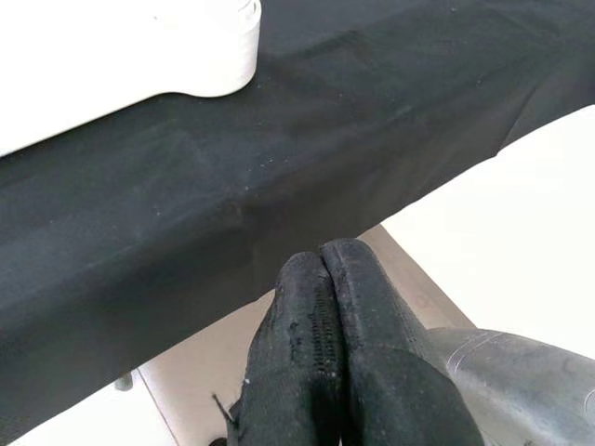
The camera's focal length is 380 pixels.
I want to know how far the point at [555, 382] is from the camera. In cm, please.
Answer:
28.0 centimetres
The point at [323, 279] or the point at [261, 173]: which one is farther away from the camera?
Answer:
the point at [261, 173]
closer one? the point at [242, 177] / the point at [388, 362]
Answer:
the point at [388, 362]
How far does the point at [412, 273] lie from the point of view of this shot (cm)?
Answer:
93.0 centimetres
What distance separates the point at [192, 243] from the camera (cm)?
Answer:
20.1 centimetres
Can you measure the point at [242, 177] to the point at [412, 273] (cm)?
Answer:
79.6 centimetres
